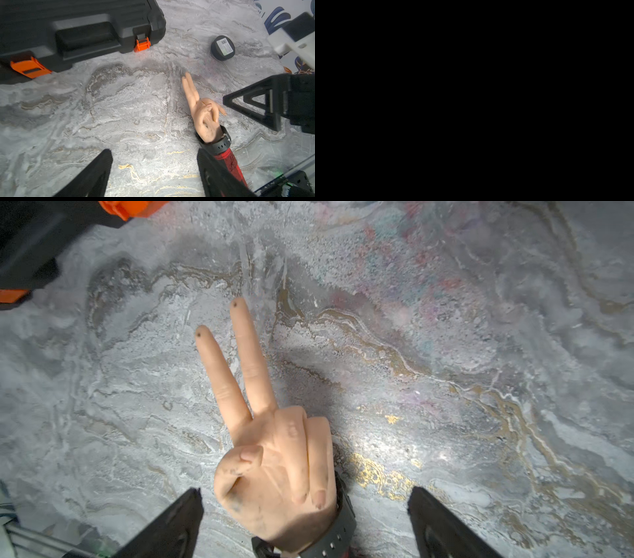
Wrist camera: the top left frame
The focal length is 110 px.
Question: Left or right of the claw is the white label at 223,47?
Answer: Right, no doubt.

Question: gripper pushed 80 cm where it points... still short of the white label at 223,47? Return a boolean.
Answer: False

